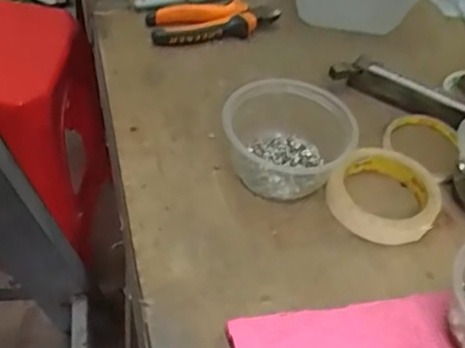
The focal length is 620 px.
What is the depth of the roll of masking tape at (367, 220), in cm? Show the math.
Edges: (325, 197), (442, 197)
Actual size: about 10.4 cm
Size in the image = 442 - 325 = 117 px
Distance from the camera = focal length * actual size / size in the image = 620 * 10.4 / 117 = 55.1 cm
